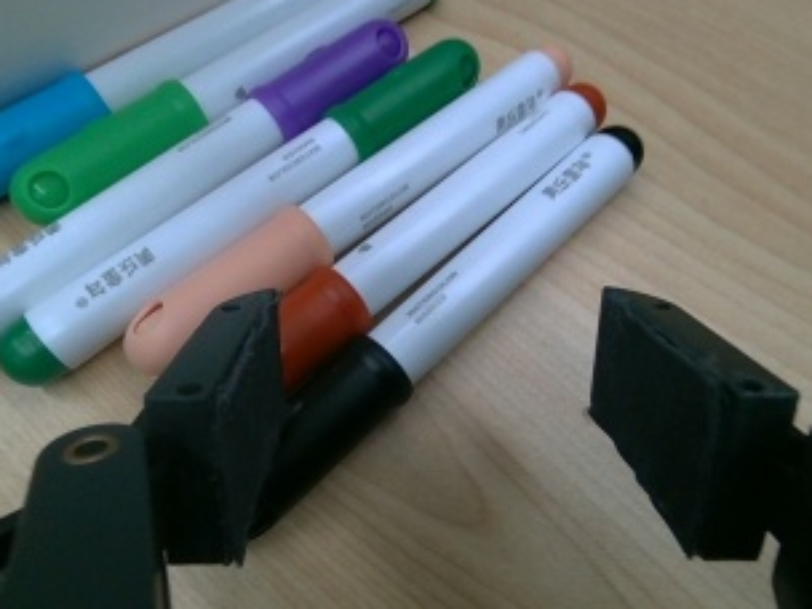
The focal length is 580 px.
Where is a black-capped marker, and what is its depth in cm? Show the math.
Pixel: (348, 399)
Edge pixels: (411, 297), (455, 344)
Size in the image = √((455 - 411)² + (344 - 297)²) = 64 px
Real size ≈ 1.4 cm
Depth = focal length × real size / size in the image = 580 × 1.4 / 64 = 12.7 cm
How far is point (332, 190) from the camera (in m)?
0.134
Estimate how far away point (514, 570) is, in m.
0.117
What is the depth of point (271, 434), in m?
0.085
